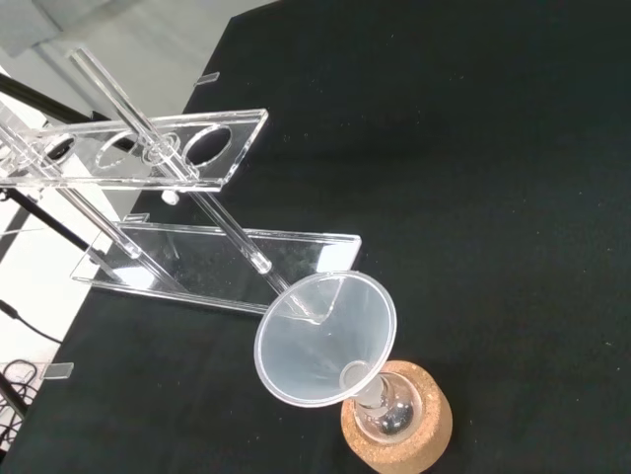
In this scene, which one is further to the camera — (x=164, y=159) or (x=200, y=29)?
(x=200, y=29)

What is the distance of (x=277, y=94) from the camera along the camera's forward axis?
0.84 m

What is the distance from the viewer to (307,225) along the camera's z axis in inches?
25.61

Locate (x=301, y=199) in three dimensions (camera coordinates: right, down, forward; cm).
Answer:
(-1.9, -4.3, 68.2)

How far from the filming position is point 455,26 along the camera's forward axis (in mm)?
751

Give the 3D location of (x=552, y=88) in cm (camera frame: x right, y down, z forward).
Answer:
(23.5, -15.0, 61.0)

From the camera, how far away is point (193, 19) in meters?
1.51

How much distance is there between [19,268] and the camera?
1.86 meters

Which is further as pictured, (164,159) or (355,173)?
(355,173)

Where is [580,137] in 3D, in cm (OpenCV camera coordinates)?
(23.9, -9.2, 55.6)

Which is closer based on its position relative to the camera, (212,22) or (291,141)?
(291,141)

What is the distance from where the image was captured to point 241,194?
2.432 ft

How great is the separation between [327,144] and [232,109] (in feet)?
0.72

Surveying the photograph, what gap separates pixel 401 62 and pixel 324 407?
17.68 inches

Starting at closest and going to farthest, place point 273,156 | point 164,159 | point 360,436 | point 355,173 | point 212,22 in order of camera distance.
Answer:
point 360,436
point 164,159
point 355,173
point 273,156
point 212,22

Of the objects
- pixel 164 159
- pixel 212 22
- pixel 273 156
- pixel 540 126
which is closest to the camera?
pixel 164 159

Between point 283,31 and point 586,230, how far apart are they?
61.9 cm

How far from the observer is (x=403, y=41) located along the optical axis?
2.561ft

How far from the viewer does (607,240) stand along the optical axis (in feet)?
1.58

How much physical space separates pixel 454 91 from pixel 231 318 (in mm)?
350

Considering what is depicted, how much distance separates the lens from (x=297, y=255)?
620 mm

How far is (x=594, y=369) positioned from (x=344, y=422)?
0.18m

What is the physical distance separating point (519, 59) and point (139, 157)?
1.361ft
